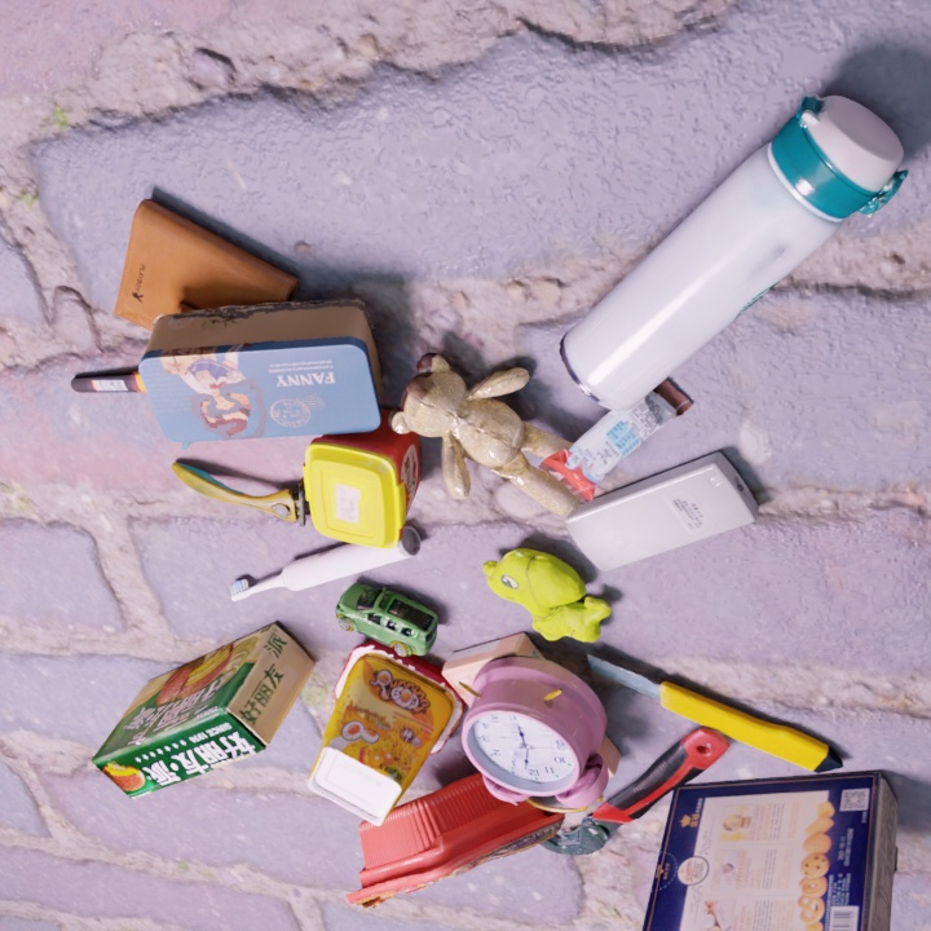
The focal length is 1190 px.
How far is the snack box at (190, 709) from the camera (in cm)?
116.5
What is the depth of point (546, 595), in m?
0.926
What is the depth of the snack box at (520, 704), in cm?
104.0
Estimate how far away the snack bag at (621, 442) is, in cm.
81.5
